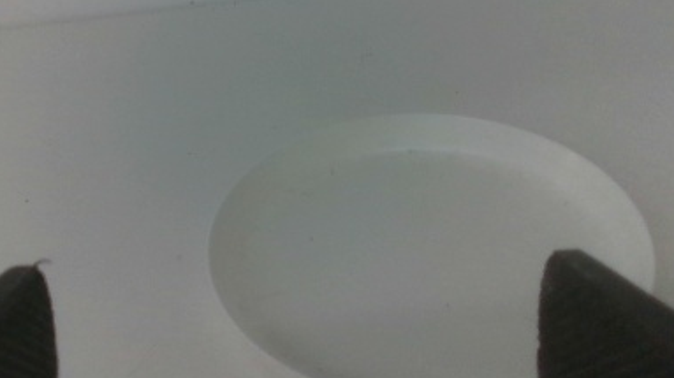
Tell the distance of the fingers tips to the white bowl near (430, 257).
=> 238 mm
